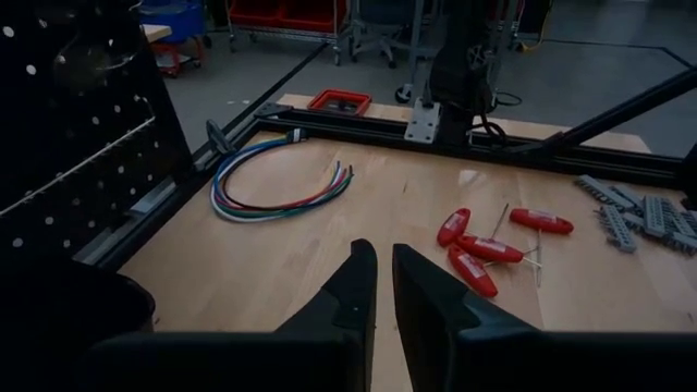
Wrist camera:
Prompt: lateral offset of the peg board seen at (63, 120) from the gripper fingers? Reply in plain English.
Response: The horizontal offset in the image from the tool tip to the peg board is 301 millimeters left.

Prompt: What's the z-distance of the peg board from the camera? Reply in plain English.
Response: Looking through the camera, the peg board is about 352 millimeters away.

